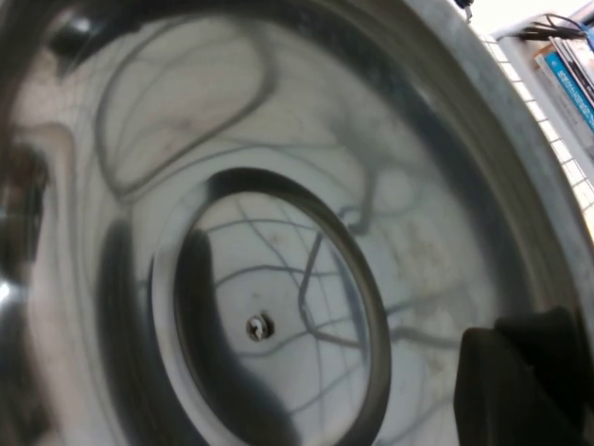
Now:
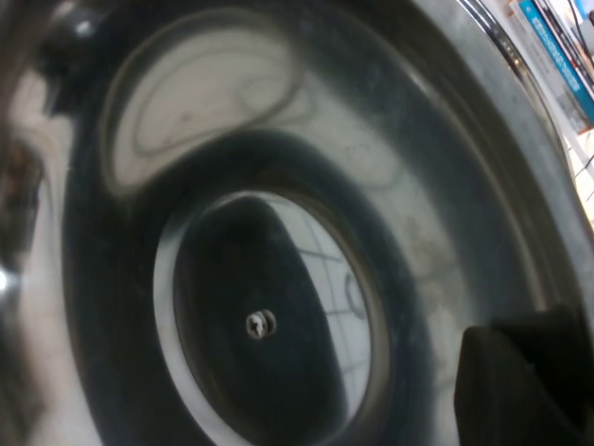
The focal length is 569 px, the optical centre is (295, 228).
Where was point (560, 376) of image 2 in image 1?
on the gripper
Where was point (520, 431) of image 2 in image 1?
on the gripper
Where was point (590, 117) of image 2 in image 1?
out of view
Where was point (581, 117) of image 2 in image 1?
out of view
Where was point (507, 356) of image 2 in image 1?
on the gripper
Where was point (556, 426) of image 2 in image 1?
on the gripper
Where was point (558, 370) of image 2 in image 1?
on the gripper
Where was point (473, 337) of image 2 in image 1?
on the gripper
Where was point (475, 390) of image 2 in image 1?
on the gripper
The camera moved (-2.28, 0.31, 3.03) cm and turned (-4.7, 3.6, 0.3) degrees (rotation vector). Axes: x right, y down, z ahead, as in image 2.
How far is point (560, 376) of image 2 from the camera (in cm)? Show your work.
Same point in image 1: it moves with the camera, so can't triangulate
Depth by eye ≈ 9.8 cm
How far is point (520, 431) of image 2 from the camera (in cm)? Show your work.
Same point in image 1: it moves with the camera, so can't triangulate
Depth by eye ≈ 7.5 cm
